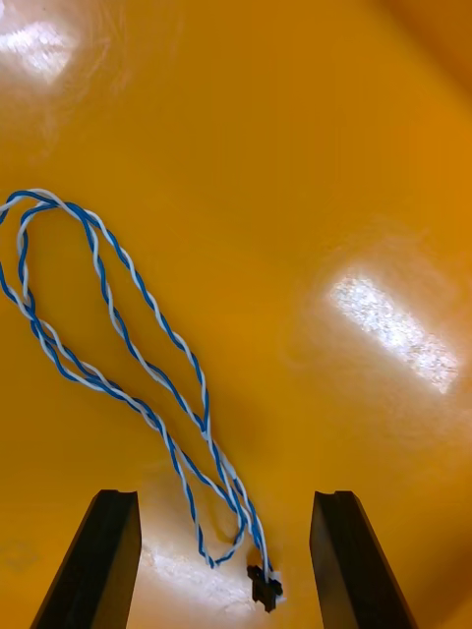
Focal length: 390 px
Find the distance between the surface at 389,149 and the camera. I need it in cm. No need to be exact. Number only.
11
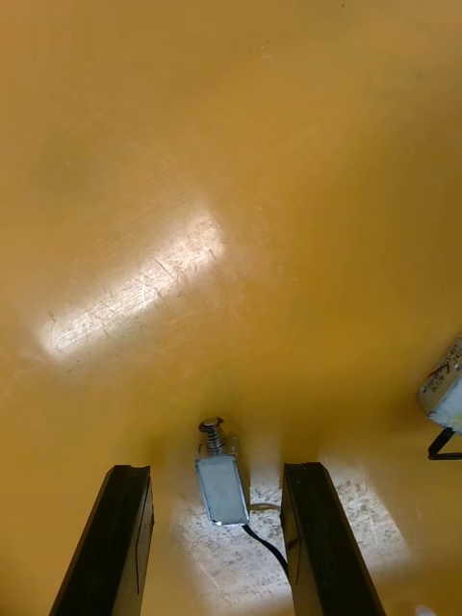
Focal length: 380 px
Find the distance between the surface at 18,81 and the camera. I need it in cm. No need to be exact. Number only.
10
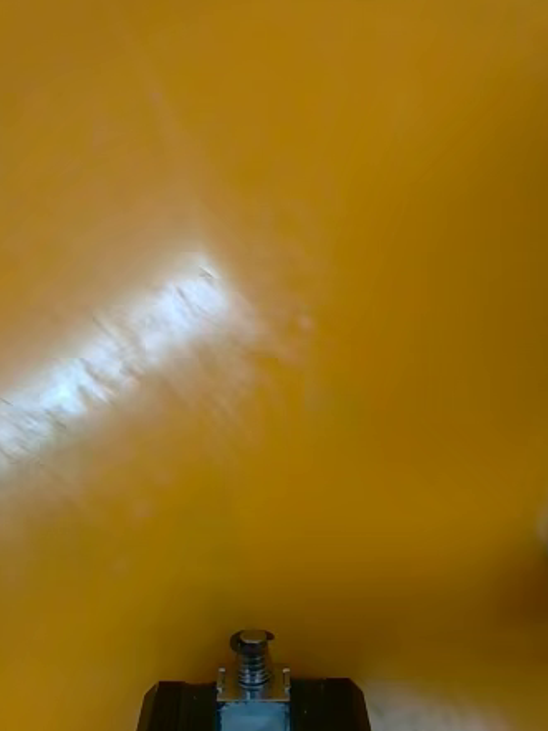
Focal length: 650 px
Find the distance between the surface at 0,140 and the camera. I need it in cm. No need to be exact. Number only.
9
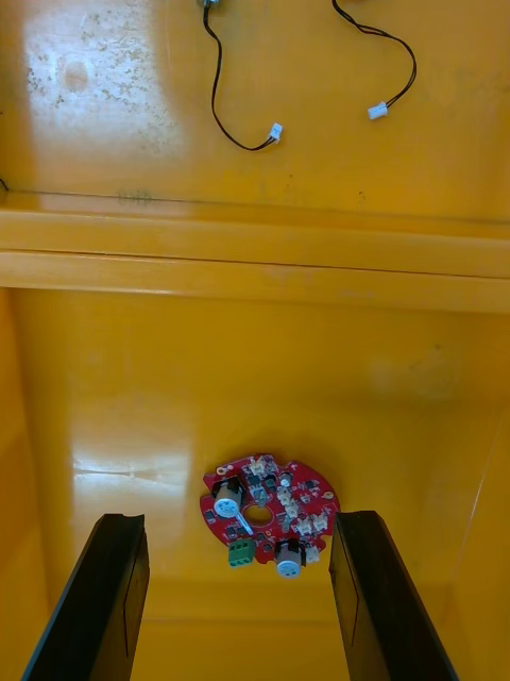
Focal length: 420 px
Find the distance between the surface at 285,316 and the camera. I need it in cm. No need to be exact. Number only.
24
